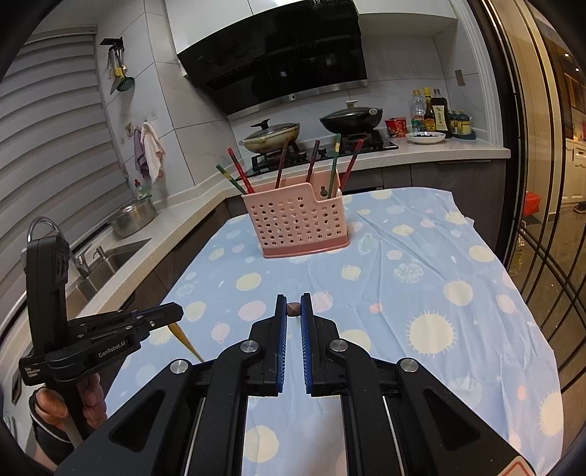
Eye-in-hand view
Comparing the point at (241, 75) with the point at (123, 334), the nearer to the camera is the point at (123, 334).
Relative to the camera, the point at (204, 83) sits at a depth of 36 in.
The point at (304, 145) has a depth from the camera of 51 in.
In the real scene, the point at (484, 255) and the point at (299, 194) are separated by 14 in, point to point.
